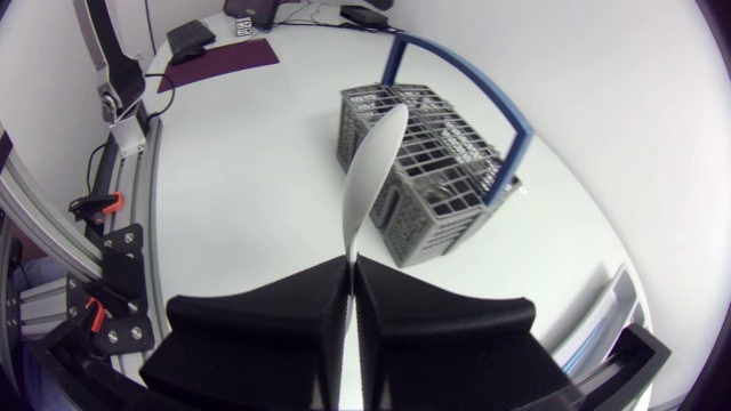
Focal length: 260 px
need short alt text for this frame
Wrist view of a gripper holding a light-coloured utensil near a dishwasher-style basket.
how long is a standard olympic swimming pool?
An Olympic swimming pool is 50 metres long.
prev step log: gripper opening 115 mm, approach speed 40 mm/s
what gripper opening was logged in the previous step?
115 mm
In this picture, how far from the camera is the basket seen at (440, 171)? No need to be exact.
25 centimetres
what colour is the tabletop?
The tabletop is white.
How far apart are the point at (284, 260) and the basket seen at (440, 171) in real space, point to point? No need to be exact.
20 centimetres
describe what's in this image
A black gripper holds a pale, spoon-like utensil over a white table, with a grey cutlery basket with a blue handle ahead and a keyboard and mouse at the far end.
